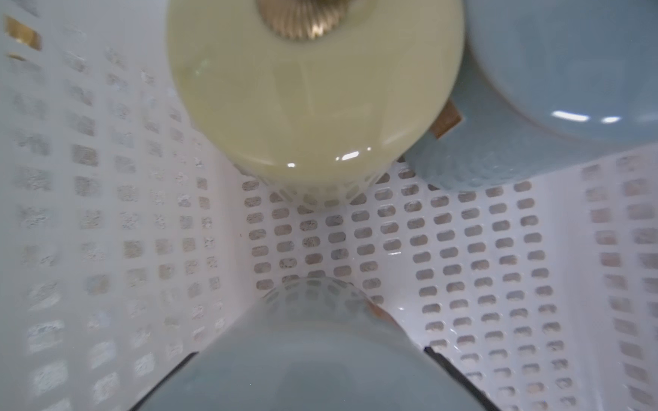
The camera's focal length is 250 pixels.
The distance from the camera to point x=530, y=306 is six inches.
A straight line from point x=305, y=269 to point x=400, y=285 would be two inches long.
The estimated depth of point x=408, y=88 from the camera is two inches.
Relative to the camera, point x=104, y=30 sits at a depth of three inches.
Relative to the camera, point x=305, y=269 sits at a depth of six inches.
